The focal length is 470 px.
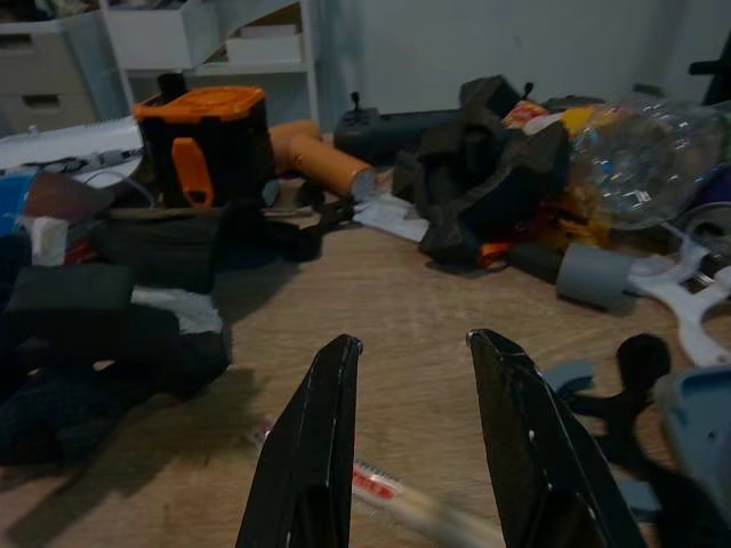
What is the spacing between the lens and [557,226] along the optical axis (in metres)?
0.280

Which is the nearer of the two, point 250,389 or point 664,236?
point 250,389

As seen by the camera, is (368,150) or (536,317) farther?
(368,150)

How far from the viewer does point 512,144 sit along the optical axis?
0.266m

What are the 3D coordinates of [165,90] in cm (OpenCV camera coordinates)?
(-13.8, -12.1, 30.5)

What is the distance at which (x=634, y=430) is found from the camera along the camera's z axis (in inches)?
7.20

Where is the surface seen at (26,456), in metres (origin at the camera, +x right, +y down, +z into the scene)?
(-0.120, 0.064, 0.158)

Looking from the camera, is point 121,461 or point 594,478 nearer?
point 594,478

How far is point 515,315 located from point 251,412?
0.146 meters

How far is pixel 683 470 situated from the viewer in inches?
6.26

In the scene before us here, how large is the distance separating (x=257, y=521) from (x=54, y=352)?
128 mm

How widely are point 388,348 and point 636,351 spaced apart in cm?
11.8

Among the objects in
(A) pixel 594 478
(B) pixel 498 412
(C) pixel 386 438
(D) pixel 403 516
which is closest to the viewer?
(A) pixel 594 478

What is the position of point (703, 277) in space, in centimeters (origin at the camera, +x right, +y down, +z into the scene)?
(17.9, 0.3, 24.5)

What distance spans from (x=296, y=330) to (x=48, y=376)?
116mm

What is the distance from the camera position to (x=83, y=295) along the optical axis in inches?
5.62

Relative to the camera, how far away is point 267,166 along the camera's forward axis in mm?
335

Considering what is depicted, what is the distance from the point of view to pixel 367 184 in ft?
1.176

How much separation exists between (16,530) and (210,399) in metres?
0.079

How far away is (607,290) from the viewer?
0.236 meters

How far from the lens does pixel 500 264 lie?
0.951ft

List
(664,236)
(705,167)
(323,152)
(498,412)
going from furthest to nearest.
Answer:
(323,152), (664,236), (705,167), (498,412)
